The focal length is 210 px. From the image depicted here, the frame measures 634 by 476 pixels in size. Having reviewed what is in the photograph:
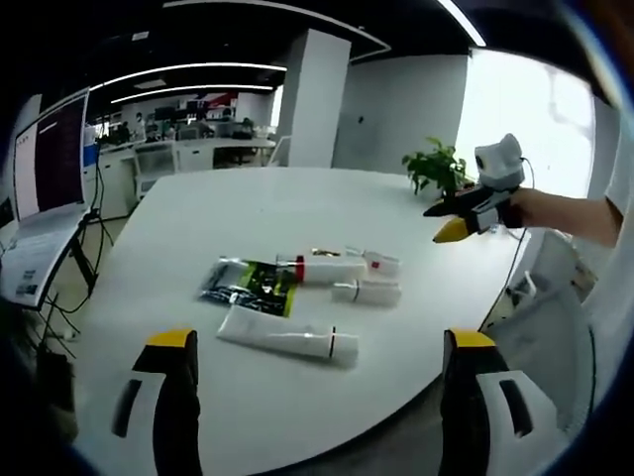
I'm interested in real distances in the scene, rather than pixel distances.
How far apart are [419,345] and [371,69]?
13.221 feet

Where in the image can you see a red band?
[300, 269]

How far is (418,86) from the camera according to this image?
85.29 inches

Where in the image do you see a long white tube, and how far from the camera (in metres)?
[287,341], 0.241 metres

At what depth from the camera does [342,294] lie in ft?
1.136

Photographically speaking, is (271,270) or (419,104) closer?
(271,270)

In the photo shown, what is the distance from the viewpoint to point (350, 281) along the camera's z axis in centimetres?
35.2

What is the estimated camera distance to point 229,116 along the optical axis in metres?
3.433

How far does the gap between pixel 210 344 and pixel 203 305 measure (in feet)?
0.242

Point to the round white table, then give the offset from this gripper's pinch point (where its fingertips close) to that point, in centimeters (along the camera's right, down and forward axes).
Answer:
[248,208], offset (-21.8, -13.8, 47.9)

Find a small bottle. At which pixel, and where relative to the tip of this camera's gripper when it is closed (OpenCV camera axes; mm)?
[367,293], offset (79, 42, 213)

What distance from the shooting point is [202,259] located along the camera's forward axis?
0.373 meters

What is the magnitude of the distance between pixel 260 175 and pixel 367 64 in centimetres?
353.1

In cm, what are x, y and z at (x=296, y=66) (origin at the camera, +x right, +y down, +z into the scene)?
(-34.8, -240.8, 222.4)

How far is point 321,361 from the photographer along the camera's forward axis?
0.785ft

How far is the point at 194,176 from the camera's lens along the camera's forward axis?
866 millimetres

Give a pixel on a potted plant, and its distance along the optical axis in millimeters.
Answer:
[441, 171], 887 millimeters

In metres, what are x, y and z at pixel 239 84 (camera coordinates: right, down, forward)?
(-2.328, -4.331, 4.446)

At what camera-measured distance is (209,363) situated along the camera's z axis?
0.202 metres

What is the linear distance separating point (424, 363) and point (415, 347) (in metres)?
0.032

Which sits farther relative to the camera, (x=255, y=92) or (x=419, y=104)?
(x=255, y=92)

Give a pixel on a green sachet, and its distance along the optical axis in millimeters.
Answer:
[248, 286], 332 millimeters

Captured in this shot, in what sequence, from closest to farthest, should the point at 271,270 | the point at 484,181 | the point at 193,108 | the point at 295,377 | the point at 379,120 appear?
1. the point at 295,377
2. the point at 484,181
3. the point at 271,270
4. the point at 379,120
5. the point at 193,108
